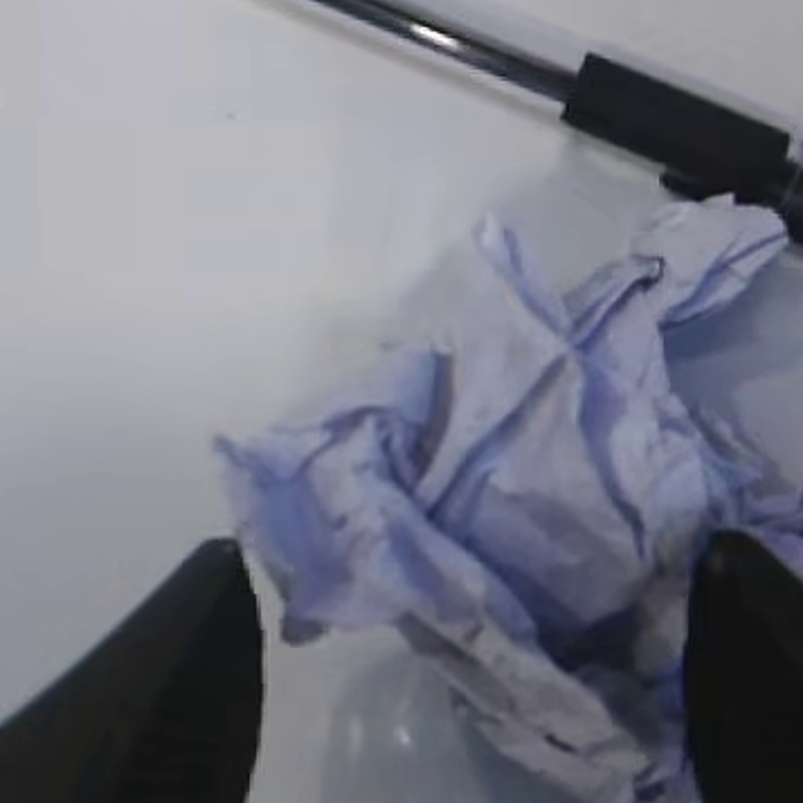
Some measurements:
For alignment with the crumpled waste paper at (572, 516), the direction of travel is right.
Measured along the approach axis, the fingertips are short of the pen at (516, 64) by six centimetres.
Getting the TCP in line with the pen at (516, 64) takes one centimetre right and four centimetres up.
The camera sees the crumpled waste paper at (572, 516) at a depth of twelve centimetres.
